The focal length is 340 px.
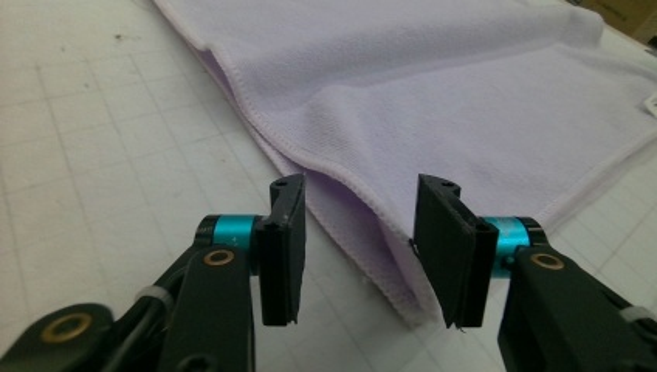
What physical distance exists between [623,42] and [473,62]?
0.882ft

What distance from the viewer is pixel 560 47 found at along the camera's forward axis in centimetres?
30.3

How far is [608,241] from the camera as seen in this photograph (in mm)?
170

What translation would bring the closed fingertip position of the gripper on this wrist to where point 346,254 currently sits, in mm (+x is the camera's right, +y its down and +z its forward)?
(-3, 20, 18)

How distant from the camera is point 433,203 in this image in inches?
3.55

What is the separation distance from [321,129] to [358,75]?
59 millimetres

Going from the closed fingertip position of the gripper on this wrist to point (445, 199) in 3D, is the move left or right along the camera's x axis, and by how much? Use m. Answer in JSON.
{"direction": "right", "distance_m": 0.020}

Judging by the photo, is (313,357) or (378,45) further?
(378,45)

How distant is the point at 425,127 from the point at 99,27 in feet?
0.620

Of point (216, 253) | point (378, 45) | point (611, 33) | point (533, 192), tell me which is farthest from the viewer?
point (611, 33)

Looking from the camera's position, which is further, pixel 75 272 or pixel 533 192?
pixel 533 192

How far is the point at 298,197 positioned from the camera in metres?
0.088

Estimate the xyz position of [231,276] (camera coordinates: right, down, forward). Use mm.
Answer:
(-18, 17, 63)

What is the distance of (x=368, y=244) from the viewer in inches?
5.30

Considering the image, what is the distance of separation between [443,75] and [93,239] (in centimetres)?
21.3

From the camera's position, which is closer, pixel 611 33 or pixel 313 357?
pixel 313 357

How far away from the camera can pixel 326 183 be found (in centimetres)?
14.2

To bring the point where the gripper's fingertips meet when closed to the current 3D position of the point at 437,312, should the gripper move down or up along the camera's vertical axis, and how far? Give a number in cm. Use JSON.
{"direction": "down", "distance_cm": 3.9}

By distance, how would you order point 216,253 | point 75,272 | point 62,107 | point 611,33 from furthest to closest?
1. point 611,33
2. point 62,107
3. point 75,272
4. point 216,253

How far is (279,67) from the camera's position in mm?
169

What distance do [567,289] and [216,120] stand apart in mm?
149

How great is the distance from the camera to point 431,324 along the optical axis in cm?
12.2

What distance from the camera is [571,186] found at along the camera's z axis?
18.7cm

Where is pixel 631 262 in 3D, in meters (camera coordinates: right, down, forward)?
(0.149, 0.038, 0.164)

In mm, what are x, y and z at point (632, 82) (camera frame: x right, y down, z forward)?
(267, -91, 294)

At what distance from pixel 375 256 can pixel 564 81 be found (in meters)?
0.245

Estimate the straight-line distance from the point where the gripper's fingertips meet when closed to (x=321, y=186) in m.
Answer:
0.030
